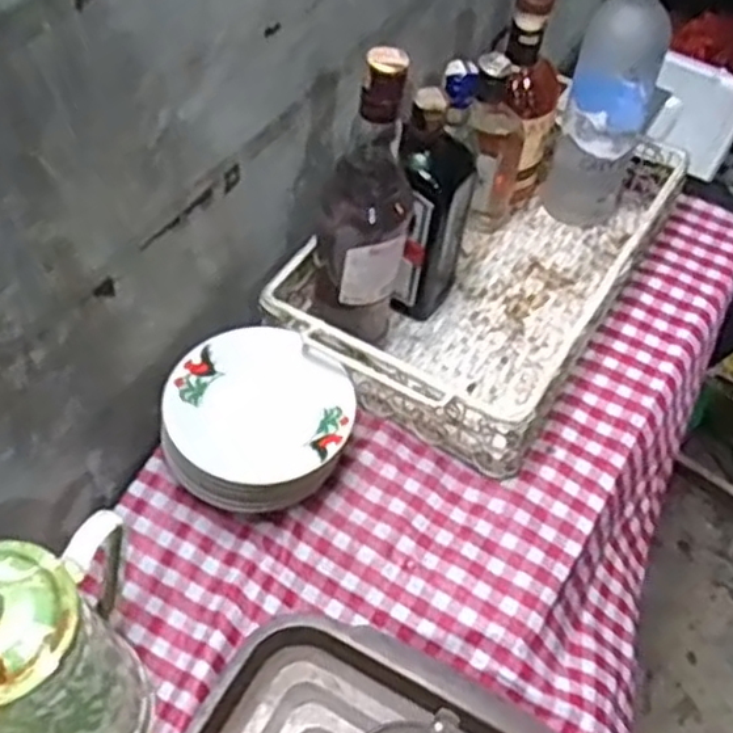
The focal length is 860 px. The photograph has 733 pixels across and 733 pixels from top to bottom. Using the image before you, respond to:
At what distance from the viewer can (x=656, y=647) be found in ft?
4.42

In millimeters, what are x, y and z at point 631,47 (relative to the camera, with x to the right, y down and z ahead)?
(226, -272, 741)

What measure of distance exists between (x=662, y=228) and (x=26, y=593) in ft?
2.30

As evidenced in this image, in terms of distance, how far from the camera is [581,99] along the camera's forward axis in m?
0.80

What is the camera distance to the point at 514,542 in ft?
2.24

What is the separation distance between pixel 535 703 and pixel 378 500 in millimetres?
190

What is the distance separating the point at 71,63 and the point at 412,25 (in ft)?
1.39

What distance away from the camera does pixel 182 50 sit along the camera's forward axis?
54.0cm

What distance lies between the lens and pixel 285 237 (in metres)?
0.77

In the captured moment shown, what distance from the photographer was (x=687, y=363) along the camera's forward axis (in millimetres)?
803

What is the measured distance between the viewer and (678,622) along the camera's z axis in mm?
1368

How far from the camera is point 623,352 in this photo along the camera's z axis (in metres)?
0.80

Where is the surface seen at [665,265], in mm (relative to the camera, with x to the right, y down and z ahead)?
(296, -100, 862)

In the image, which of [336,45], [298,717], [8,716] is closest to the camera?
[8,716]

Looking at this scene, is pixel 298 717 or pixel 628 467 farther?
pixel 628 467

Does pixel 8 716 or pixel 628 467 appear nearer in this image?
pixel 8 716

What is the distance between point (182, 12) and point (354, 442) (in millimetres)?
361

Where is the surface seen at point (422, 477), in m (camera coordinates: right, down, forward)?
(0.046, 0.092, 0.714)

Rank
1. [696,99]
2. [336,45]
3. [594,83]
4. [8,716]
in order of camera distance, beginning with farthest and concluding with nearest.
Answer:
[696,99] > [594,83] > [336,45] > [8,716]

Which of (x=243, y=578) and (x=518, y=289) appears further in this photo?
(x=518, y=289)

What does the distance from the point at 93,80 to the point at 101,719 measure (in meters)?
0.39

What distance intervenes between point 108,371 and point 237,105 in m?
0.22

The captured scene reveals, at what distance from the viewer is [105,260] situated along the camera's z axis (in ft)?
1.88
